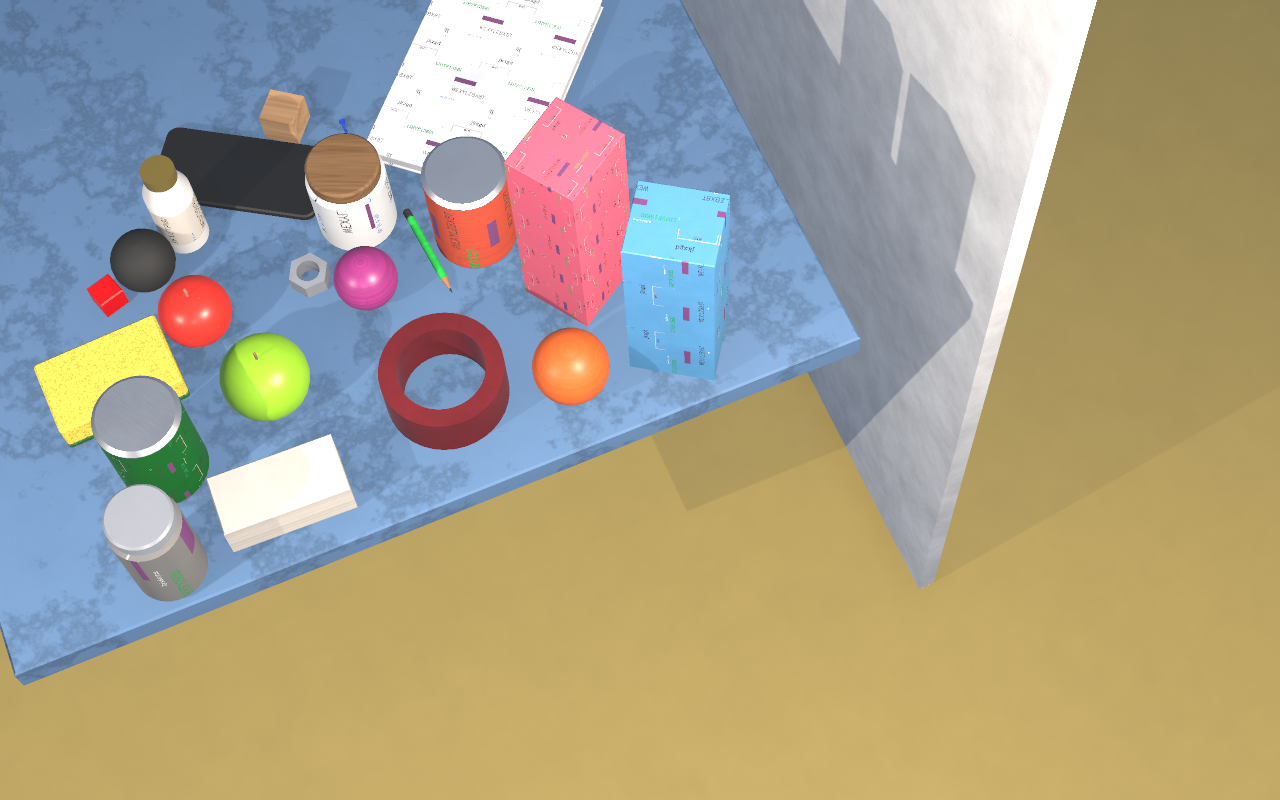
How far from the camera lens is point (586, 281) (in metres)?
1.749

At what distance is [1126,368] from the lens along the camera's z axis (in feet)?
8.580

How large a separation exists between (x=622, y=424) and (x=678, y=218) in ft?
0.745

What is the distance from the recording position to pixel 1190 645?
2457 mm

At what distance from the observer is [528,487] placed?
8.436 feet

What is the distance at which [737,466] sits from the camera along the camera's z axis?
8.447 feet

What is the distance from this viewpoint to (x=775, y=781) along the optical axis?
7.883 feet

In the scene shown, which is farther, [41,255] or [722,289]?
[41,255]

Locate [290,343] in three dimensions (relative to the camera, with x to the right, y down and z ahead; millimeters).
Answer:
(-298, -48, 1756)

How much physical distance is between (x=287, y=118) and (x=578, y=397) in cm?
39.5

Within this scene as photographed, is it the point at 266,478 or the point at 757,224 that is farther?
the point at 757,224

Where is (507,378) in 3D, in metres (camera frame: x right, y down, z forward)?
(-0.114, -0.019, 1.776)

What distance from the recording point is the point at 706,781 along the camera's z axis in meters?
2.405

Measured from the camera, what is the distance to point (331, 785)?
241.7cm

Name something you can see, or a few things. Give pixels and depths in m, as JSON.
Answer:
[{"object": "cube", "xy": [107, 295], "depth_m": 1.817}, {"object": "can", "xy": [150, 436], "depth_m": 1.662}]

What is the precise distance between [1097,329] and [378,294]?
1.176 m

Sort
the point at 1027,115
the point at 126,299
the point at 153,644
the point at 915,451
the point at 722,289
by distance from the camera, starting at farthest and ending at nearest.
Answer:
the point at 153,644 > the point at 915,451 > the point at 126,299 > the point at 722,289 > the point at 1027,115

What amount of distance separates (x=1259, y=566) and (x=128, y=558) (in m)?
1.447
